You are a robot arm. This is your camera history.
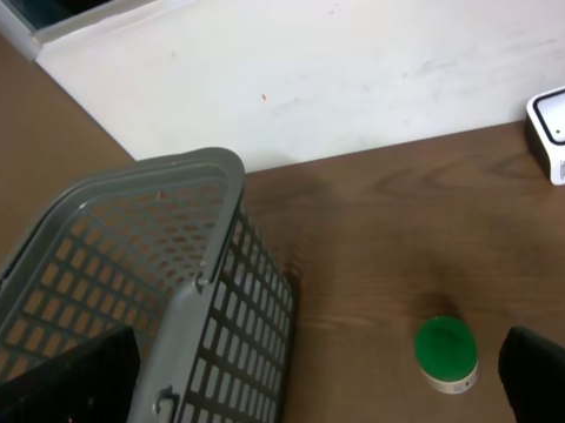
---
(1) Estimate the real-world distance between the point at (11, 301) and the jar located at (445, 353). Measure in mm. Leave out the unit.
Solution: 483
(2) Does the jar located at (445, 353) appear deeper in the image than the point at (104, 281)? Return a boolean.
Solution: false
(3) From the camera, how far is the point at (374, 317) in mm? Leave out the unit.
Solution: 532
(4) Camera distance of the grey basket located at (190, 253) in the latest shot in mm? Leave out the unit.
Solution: 603
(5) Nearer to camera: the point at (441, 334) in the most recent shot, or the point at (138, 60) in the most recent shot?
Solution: point at (441, 334) in the most recent shot
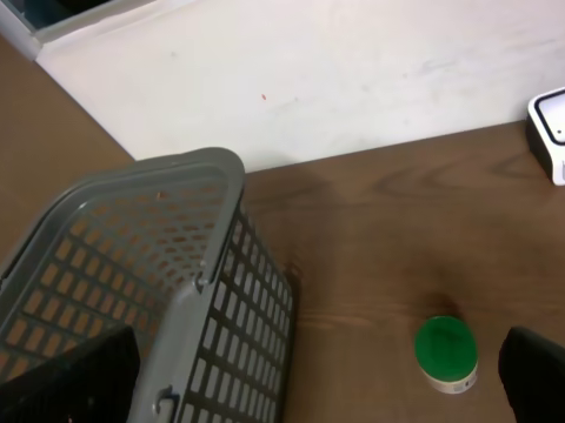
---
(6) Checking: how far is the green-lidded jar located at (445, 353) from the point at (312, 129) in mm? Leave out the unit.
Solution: 459
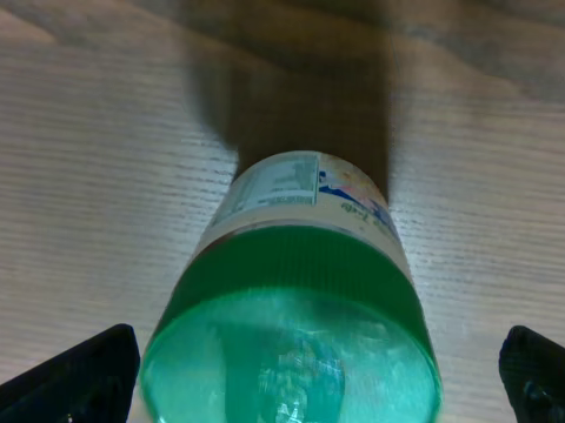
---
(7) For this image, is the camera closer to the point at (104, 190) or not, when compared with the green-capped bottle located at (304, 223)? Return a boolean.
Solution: false
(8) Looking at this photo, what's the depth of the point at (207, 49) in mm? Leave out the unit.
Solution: 128
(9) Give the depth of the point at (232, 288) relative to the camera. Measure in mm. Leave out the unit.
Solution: 72
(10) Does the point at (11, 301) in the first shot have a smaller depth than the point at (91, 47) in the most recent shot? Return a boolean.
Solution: false
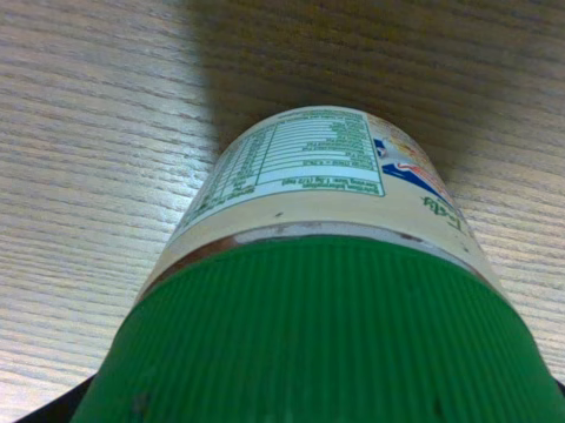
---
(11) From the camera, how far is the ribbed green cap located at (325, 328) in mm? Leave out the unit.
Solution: 42
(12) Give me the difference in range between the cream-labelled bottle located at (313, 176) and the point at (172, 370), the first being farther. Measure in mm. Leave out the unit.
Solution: 21
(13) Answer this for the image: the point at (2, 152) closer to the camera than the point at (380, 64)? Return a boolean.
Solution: false
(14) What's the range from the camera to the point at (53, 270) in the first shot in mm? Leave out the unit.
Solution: 498
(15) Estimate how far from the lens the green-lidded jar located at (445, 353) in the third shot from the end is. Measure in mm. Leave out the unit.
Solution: 395
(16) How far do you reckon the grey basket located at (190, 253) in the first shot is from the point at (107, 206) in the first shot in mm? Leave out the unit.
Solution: 136
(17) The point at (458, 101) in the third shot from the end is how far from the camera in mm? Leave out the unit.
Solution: 616
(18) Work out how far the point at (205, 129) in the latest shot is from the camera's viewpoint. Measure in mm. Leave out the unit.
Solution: 104
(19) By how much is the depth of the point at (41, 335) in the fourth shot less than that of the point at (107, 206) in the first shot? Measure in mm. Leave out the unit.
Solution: 378
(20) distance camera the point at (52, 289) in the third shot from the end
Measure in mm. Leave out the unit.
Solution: 493
